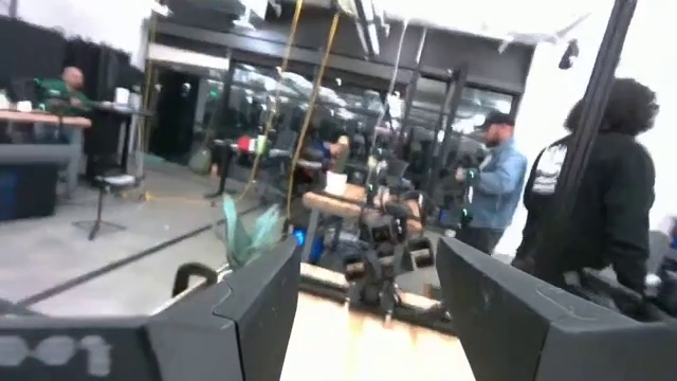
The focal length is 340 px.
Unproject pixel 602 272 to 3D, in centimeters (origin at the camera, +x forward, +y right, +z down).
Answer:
(95.6, 73.8, 22.0)

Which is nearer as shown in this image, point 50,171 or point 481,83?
point 50,171

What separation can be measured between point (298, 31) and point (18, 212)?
3.926m

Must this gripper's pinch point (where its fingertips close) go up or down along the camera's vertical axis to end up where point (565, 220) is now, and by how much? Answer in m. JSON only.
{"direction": "down", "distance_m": 0.040}

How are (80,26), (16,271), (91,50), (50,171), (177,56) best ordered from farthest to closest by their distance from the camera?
(177,56)
(80,26)
(91,50)
(50,171)
(16,271)

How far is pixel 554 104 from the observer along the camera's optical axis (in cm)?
424.2

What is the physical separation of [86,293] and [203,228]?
5.873 feet

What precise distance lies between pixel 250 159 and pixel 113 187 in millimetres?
1797

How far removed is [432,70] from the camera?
189.69 inches

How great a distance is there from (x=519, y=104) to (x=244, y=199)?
4086 mm

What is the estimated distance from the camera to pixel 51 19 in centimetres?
407.2

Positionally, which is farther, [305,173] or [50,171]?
[305,173]

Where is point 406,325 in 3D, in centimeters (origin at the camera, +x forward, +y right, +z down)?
(87.2, 16.7, 33.4)

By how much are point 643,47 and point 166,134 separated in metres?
6.035

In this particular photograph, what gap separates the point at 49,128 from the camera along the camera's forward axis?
130.75 inches

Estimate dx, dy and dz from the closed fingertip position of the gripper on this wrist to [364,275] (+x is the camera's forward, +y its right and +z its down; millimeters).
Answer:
(623, 40, 154)

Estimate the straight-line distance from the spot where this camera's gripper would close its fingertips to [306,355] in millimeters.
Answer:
631

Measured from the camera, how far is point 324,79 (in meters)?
5.083

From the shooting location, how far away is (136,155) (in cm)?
490.4

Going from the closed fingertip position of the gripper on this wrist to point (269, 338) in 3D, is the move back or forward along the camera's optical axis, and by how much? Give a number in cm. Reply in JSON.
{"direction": "back", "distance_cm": 3.3}

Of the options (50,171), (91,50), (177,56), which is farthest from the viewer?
(177,56)

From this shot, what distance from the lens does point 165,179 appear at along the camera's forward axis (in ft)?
18.644

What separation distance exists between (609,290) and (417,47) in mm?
4644

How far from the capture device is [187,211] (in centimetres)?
447.4

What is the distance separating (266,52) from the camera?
5035 millimetres

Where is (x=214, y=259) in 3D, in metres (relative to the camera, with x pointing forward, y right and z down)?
(3.270, -1.214, 0.623)

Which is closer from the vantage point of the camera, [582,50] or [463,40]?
[582,50]
